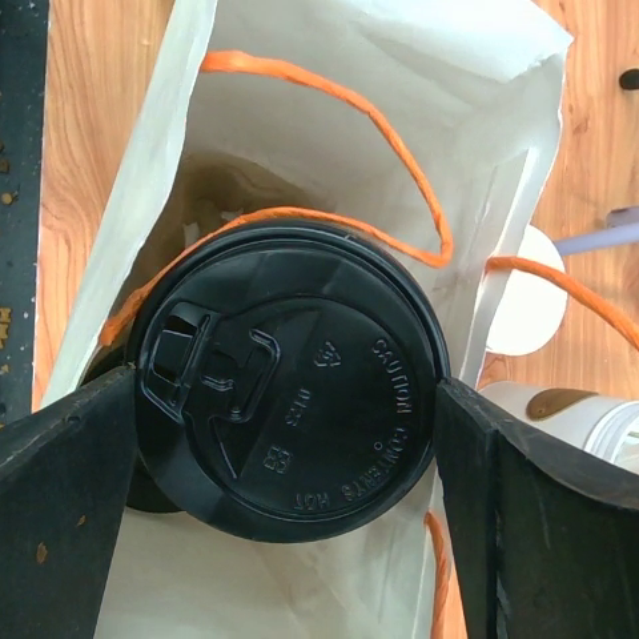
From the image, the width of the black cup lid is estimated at 7.8 cm.
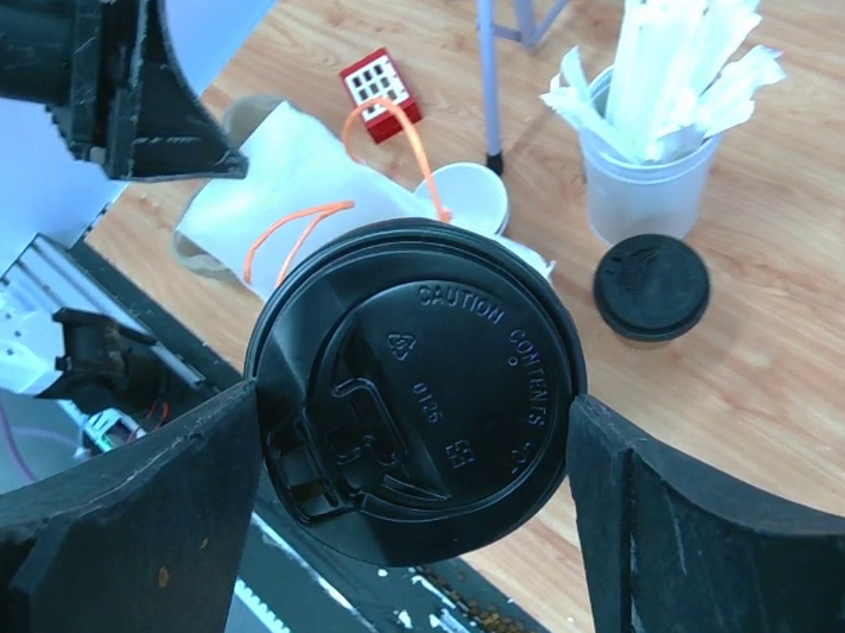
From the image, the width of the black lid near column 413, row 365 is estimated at 7.6 cm.
